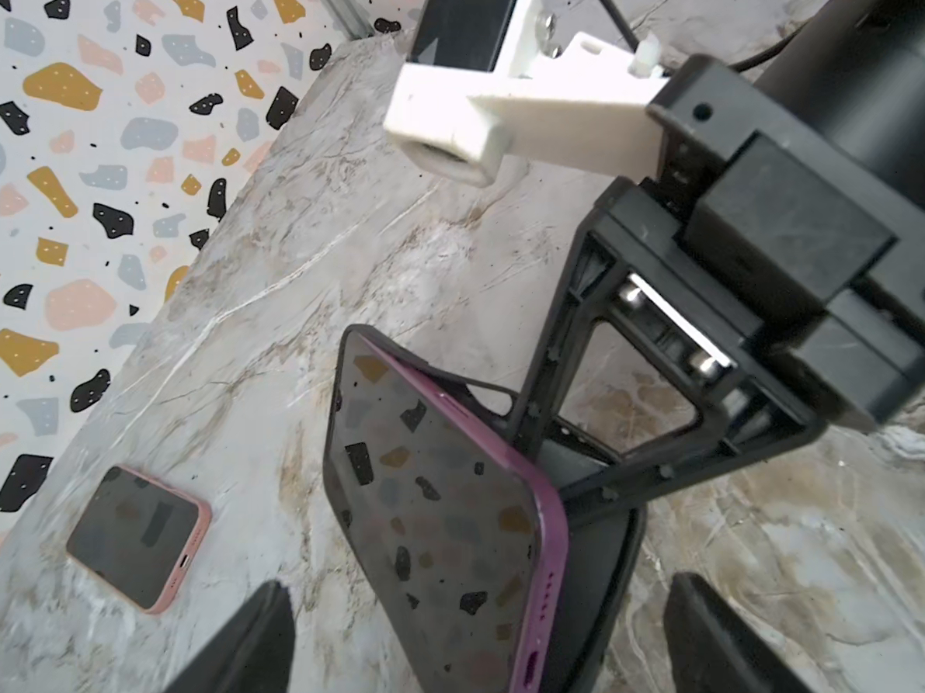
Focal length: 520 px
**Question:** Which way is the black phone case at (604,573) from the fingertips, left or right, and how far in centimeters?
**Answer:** right 3.4

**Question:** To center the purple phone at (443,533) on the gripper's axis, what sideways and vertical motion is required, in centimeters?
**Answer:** left 0.8 / down 2.5

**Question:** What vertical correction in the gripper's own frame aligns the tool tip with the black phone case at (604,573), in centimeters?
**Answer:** down 2.6

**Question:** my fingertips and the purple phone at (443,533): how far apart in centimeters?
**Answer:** 4.8

